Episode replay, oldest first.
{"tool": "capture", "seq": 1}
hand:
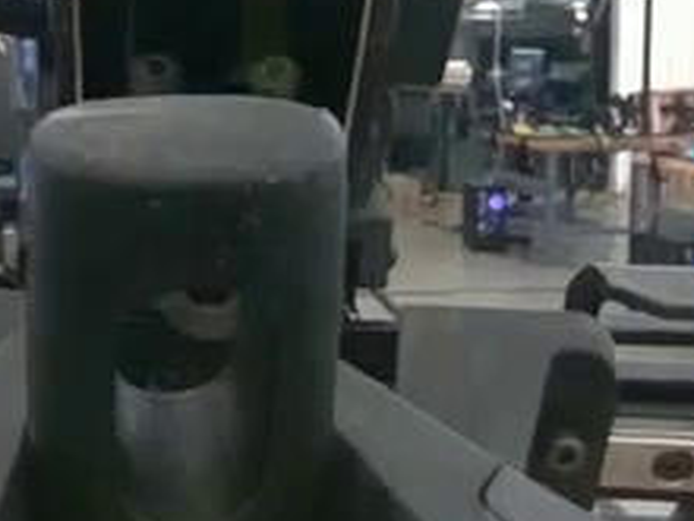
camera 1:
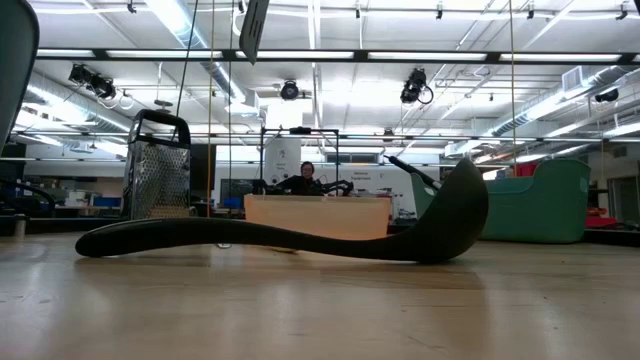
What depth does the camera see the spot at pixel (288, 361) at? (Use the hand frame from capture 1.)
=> 0.079 m.
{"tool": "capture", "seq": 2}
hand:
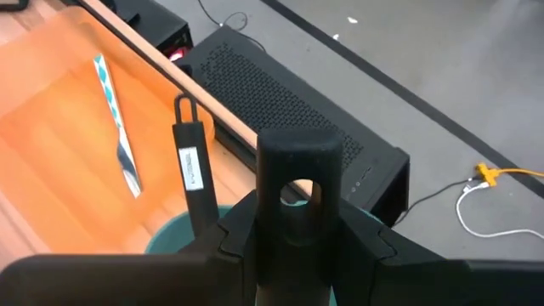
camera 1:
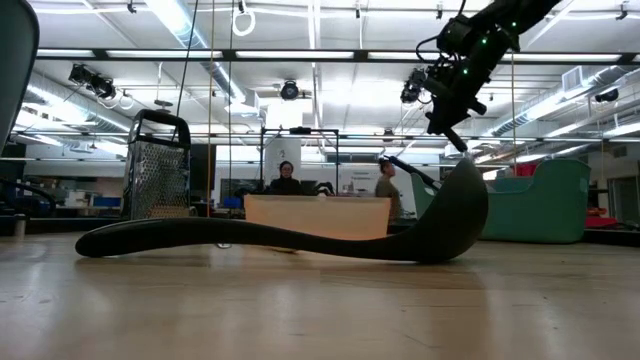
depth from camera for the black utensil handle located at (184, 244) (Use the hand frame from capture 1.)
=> 0.074 m.
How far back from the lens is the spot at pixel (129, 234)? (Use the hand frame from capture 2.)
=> 0.306 m.
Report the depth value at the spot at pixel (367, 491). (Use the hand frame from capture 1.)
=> 0.080 m.
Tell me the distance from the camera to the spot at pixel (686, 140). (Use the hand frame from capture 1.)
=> 5.861 m.
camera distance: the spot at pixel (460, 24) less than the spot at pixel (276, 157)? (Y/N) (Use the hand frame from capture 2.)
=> N.
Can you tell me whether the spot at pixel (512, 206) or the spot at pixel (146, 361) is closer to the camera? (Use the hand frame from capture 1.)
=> The spot at pixel (146, 361).
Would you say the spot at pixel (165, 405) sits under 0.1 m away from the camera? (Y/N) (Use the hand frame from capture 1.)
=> Y.
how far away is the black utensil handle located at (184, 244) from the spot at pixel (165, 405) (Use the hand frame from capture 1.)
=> 0.013 m.
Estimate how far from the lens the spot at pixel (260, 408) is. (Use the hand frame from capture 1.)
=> 0.079 m.
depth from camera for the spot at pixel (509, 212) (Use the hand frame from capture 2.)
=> 1.230 m.
